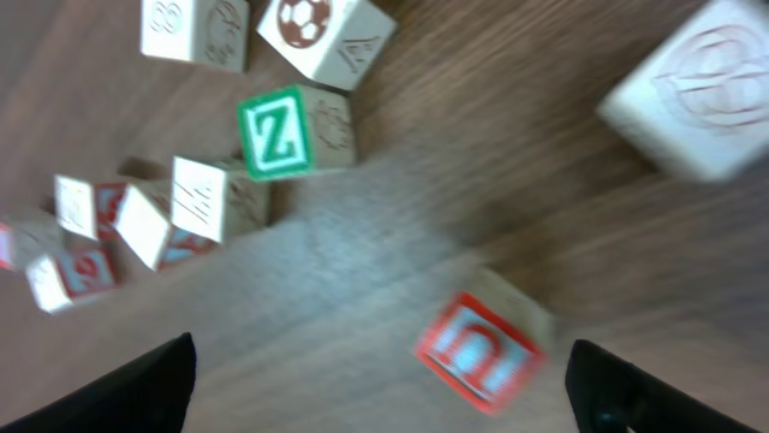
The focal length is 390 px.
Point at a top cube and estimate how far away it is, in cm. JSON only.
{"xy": [194, 29], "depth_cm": 15.6}
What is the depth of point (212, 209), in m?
0.166
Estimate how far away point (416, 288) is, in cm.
16.2
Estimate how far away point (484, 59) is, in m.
0.138
